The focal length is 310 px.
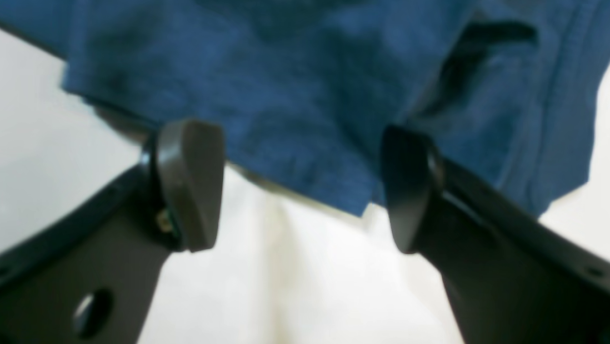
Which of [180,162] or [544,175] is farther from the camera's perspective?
[544,175]

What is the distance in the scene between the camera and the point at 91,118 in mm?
155

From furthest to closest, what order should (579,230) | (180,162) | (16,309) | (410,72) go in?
(579,230) > (410,72) > (180,162) > (16,309)

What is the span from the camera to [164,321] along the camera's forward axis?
170 millimetres

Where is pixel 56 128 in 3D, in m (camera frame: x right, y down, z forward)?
(-0.129, -0.022, 0.156)

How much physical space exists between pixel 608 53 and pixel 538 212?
0.078 meters

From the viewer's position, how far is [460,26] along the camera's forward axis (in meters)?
0.099

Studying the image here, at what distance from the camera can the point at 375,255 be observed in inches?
6.30

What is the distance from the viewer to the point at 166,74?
13.9cm

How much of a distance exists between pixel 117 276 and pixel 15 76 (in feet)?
0.511

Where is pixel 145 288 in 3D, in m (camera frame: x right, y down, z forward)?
(-0.041, 0.029, 0.077)

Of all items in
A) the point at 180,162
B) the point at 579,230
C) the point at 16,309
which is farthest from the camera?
the point at 579,230

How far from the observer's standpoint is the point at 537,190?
14.3 cm

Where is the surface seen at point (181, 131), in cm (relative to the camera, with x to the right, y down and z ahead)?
(-3.0, -1.0, 7.5)

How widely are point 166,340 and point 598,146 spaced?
9.72 inches

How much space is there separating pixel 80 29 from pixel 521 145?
0.632ft

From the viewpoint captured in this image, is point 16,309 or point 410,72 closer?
point 16,309

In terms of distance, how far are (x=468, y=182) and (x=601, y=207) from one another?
134 millimetres

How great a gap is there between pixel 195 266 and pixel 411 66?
0.470 ft

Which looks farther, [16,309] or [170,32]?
[170,32]

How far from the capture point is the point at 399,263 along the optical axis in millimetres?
160

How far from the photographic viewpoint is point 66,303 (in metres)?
0.055

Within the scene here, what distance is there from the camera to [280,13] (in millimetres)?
127
